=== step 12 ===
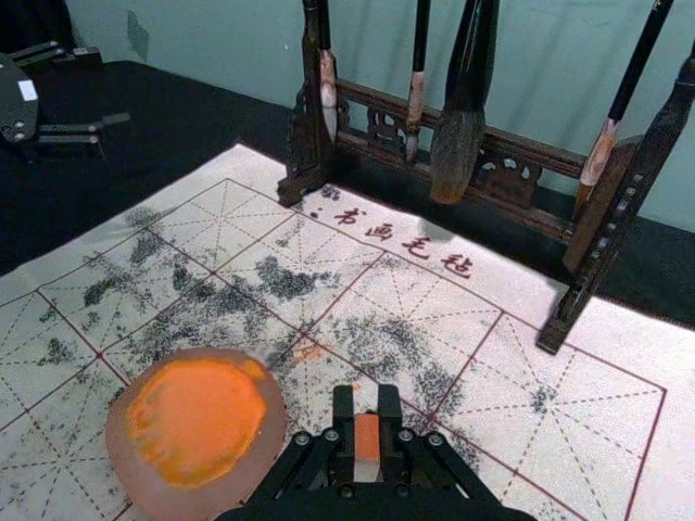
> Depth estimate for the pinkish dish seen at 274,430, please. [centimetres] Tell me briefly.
Depth: 23.2 centimeters.
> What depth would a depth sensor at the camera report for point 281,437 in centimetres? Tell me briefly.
Approximately 23.4 centimeters.
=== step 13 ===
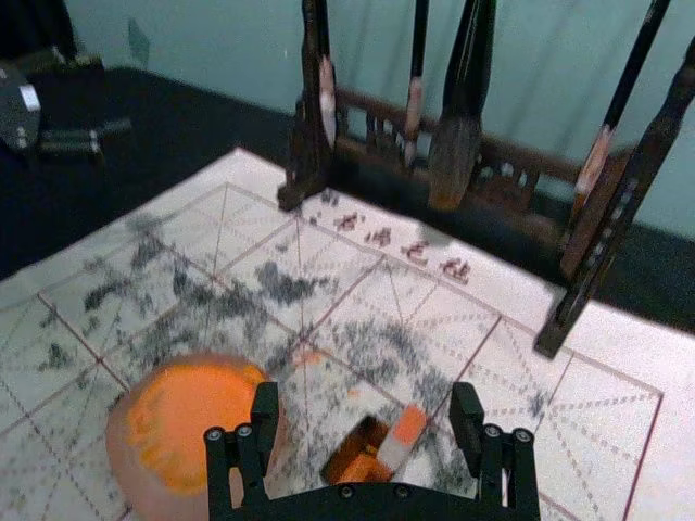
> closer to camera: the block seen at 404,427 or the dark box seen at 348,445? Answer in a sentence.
The block is nearer.
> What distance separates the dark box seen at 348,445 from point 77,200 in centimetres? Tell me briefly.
Around 39.1 centimeters, point to point.
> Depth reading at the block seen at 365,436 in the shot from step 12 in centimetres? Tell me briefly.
Roughly 14.4 centimeters.
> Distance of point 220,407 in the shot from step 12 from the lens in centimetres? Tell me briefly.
23.8 centimeters or so.
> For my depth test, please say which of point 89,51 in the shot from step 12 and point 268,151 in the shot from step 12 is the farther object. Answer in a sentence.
Point 268,151 in the shot from step 12 is farther.
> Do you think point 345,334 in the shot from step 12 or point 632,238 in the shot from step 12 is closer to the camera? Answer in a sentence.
The nearer one is point 345,334 in the shot from step 12.
